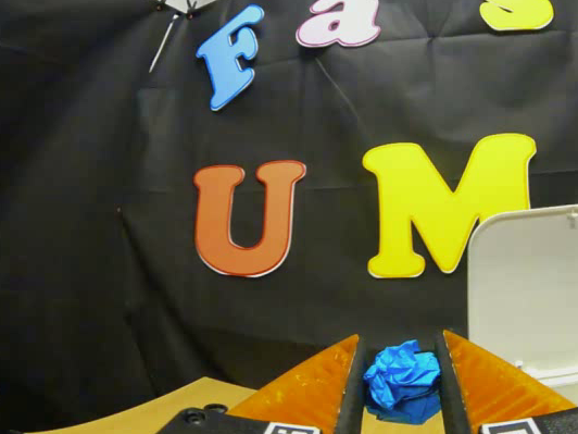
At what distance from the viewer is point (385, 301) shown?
59.4cm

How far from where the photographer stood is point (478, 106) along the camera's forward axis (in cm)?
54.9

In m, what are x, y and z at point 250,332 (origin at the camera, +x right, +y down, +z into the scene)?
(-0.098, 0.278, 0.717)

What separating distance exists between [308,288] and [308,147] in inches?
12.82

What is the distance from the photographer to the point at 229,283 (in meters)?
0.749

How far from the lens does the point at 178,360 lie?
32.35 inches

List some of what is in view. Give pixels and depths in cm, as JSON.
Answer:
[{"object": "blue crumpled paper ball", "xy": [402, 384], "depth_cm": 10.9}]

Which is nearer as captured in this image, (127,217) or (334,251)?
(334,251)

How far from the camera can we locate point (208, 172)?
812 millimetres

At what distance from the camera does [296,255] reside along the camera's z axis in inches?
27.24

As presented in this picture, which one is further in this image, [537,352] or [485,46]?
[485,46]

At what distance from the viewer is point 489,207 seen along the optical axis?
52.4 centimetres

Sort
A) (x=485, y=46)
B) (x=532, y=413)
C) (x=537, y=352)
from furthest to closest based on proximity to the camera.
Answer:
(x=485, y=46), (x=537, y=352), (x=532, y=413)

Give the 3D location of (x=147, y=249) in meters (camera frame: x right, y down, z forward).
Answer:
(-0.372, 0.099, 0.843)

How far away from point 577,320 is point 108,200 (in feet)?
3.173

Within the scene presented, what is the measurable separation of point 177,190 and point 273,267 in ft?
1.092

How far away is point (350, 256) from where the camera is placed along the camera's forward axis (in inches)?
25.17

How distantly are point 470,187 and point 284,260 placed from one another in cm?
39.6
